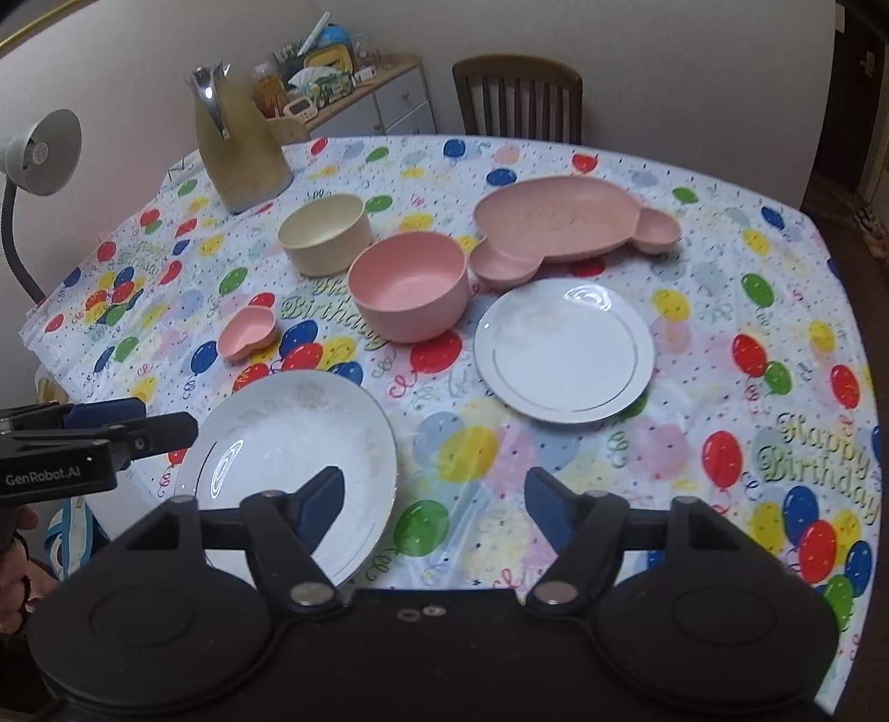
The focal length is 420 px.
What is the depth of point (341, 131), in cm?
88.4
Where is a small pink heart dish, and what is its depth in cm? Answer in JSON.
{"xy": [248, 334], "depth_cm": 43.5}
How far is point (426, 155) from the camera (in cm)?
60.3
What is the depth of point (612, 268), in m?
0.392
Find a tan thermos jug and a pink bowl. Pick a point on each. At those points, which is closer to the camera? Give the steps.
Tan thermos jug: at (242, 145), depth ≈ 54.4 cm
Pink bowl: at (411, 292), depth ≈ 41.7 cm
Comparison: 41.7 < 54.4
Closer: pink bowl
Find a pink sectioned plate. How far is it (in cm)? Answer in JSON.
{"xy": [573, 222], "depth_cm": 44.2}
